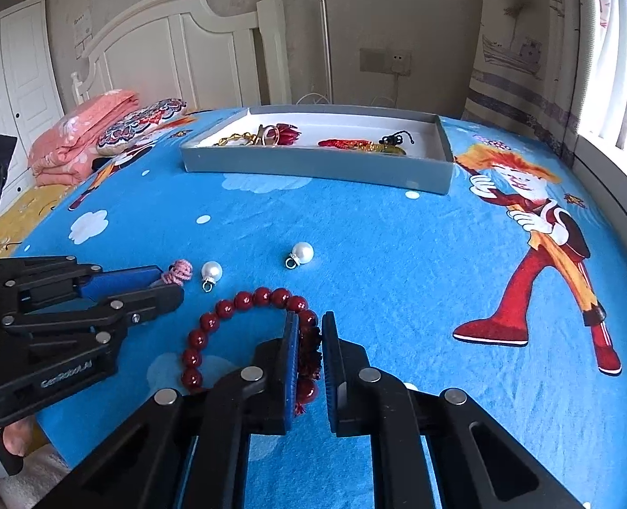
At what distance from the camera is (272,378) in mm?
78

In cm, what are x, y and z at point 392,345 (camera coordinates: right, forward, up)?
(4.2, 13.6, -4.8)

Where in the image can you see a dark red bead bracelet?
[230,309]

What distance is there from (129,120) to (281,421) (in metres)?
1.093

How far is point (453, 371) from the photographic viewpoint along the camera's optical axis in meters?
0.120

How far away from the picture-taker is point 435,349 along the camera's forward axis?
0.428 ft

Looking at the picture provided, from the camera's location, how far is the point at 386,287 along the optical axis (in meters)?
0.164

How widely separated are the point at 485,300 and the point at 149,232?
274mm

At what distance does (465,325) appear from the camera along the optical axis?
0.453 feet

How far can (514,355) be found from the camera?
0.119 m

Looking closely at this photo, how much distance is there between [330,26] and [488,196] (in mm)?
889

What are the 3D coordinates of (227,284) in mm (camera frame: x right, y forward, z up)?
(-56, 174, -20)

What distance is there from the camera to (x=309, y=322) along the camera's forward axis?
0.438 feet

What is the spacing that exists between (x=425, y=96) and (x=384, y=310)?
0.943 meters

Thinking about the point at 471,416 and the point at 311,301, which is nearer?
the point at 471,416

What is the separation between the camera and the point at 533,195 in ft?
0.754

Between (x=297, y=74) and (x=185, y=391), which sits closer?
(x=185, y=391)

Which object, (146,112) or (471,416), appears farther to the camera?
(146,112)
